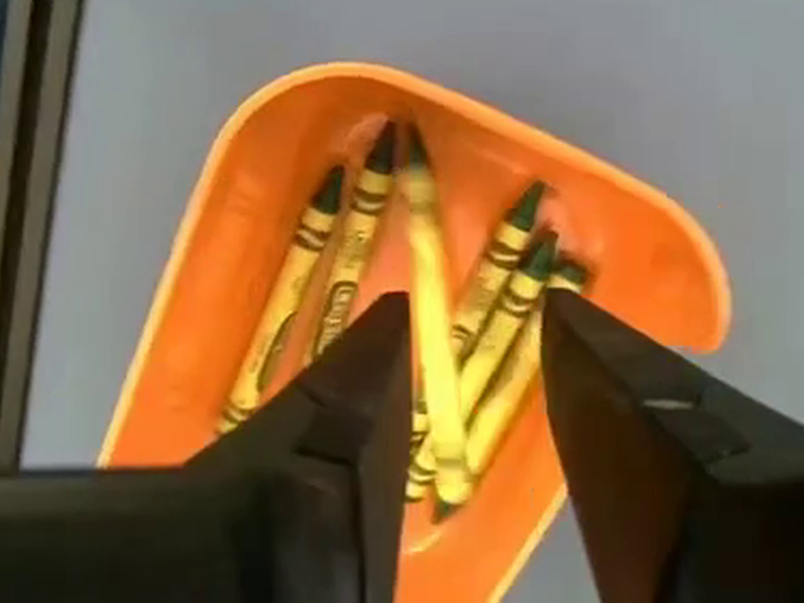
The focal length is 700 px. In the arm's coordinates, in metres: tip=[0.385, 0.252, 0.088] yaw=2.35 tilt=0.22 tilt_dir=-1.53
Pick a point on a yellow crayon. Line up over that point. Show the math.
Yellow crayon: at (517, 292)
Going straight down, the gripper lands at: (497, 222)
Error right in the image ≈ 0.007 m
Error up in the image ≈ -0.018 m
Image right, in the arm's axes = (cos(yaw), sin(yaw)) = (cos(2.35), sin(2.35)) = (-0.703, 0.711)
Image up, in the arm's axes = (-sin(yaw), cos(yaw)) = (-0.711, -0.703)
Move = error right × image right + error up × image up = 0.007 × (-0.703, 0.711) + (-0.018) × (-0.711, -0.703) = (0.008, 0.018) m
Target = tip + move = (0.385, 0.252) + (0.008, 0.018) = (0.393, 0.270) m
Distance to move = √(0.008² + 0.018²) = 0.01970 m
Lined up before the move (within 0.02 m)? 0.01970 < 0.02, so yes
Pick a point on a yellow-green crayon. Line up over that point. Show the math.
Yellow-green crayon: at (320, 215)
Going straight down, the gripper lands at: (497, 222)
Error right in the image ≈ -0.046 m
Error up in the image ≈ 0.002 m
Image right, in the arm's axes = (cos(yaw), sin(yaw)) = (cos(2.35), sin(2.35)) = (-0.703, 0.711)
Image up, in the arm's axes = (-sin(yaw), cos(yaw)) = (-0.711, -0.703)
Move = error right × image right + error up × image up = -0.046 × (-0.703, 0.711) + 0.002 × (-0.711, -0.703) = (0.031, -0.034) m
Target = tip + move = (0.385, 0.252) + (0.031, -0.034) = (0.416, 0.218) m
Distance to move = √(0.031² + (-0.034)²) = 0.046 m
Lined up before the move (within 0.02 m)? 0.046 ≥ 0.02, so no
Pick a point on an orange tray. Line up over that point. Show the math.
Orange tray: at (663, 267)
Going straight down, the gripper lands at: (497, 222)
Error right in the image ≈ 0.038 m
Error up in the image ≈ -0.003 m
Image right, in the arm's axes = (cos(yaw), sin(yaw)) = (cos(2.35), sin(2.35)) = (-0.703, 0.711)
Image up, in the arm's axes = (-sin(yaw), cos(yaw)) = (-0.711, -0.703)
Move = error right × image right + error up × image up = 0.038 × (-0.703, 0.711) + (-0.003) × (-0.711, -0.703) = (-0.025, 0.029) m
Target = tip + move = (0.385, 0.252) + (-0.025, 0.029) = (0.360, 0.281) m
Distance to move = √((-0.025)² + 0.029²) = 0.038 m
Lined up before the move (within 0.02 m)? 0.038 ≥ 0.02, so no
